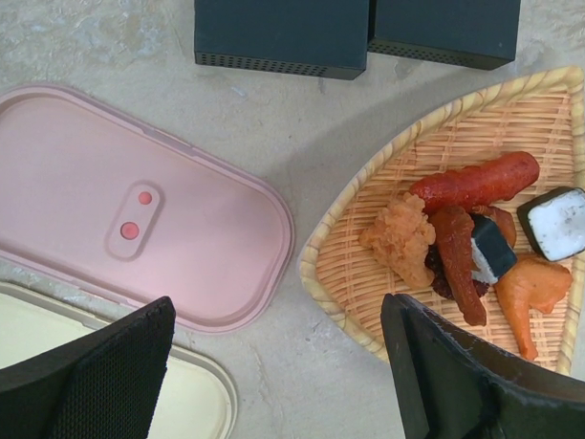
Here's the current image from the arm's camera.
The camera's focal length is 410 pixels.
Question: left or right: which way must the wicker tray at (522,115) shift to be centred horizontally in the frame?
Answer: left

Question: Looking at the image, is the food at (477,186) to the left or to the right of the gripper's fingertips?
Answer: right

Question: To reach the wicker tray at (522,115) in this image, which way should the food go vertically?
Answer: up

